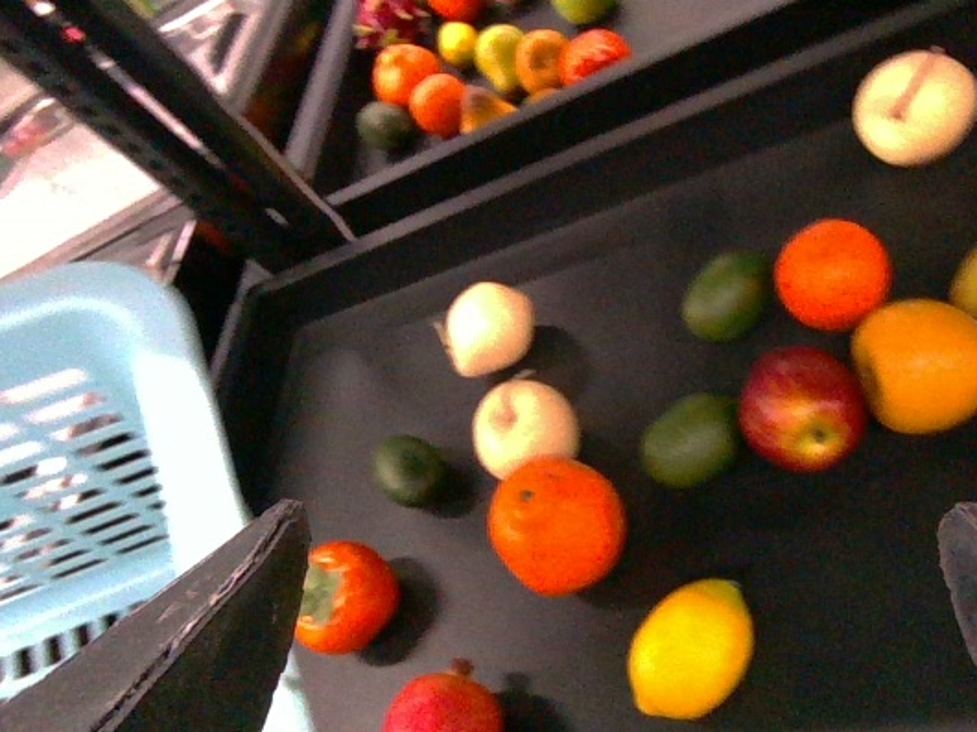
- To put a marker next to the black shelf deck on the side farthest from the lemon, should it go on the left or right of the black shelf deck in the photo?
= right
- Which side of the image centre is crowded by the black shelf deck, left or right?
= right
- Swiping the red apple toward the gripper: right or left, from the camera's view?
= left
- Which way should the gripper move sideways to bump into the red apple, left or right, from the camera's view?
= right
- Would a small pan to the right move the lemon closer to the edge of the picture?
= no
